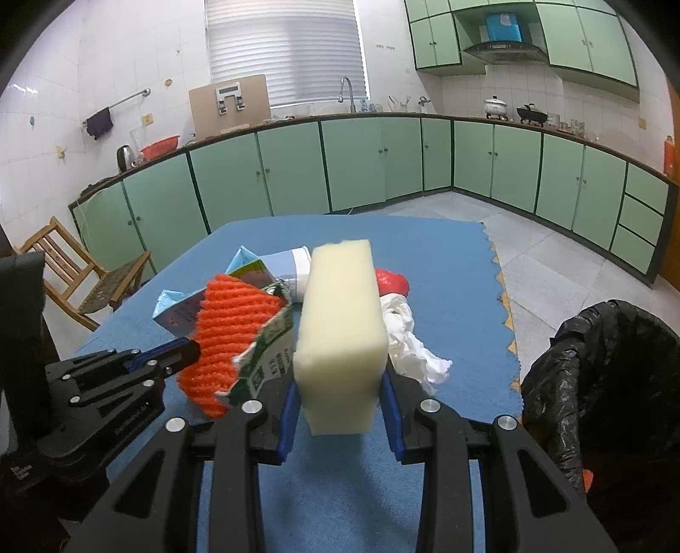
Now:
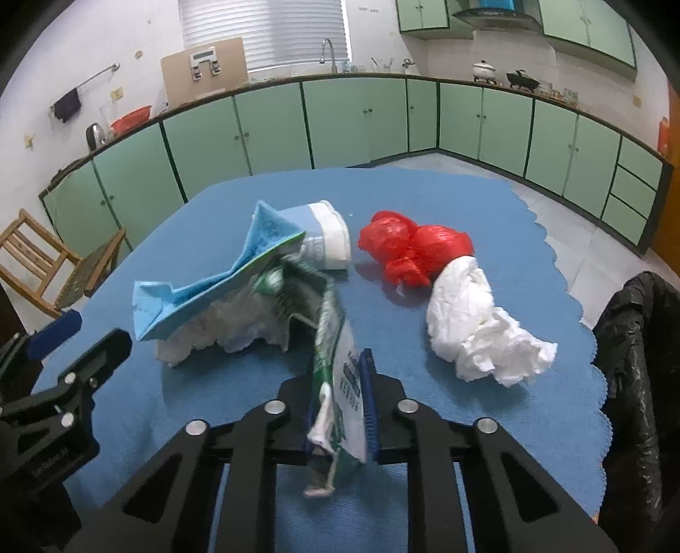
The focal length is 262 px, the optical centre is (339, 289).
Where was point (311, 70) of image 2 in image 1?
[329, 109]
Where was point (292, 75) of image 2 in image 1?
[311, 113]
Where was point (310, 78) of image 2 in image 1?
[328, 117]
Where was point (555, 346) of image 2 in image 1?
[449, 362]
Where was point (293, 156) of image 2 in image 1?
[312, 194]
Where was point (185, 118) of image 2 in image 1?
[211, 150]
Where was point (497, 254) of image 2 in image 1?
[442, 291]
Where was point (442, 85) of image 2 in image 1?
[456, 123]
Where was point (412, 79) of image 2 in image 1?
[426, 118]
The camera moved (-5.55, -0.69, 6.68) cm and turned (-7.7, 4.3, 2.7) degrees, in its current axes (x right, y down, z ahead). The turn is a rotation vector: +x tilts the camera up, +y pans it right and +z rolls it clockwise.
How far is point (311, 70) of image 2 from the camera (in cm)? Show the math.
Same point in image 1: (329, 109)
Lens distortion: too large to triangulate
Depth by eye ≈ 139.6 cm
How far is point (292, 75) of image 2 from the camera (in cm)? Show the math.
Same point in image 1: (311, 113)
Lens distortion: too large to triangulate
Depth by eye ≈ 122.7 cm
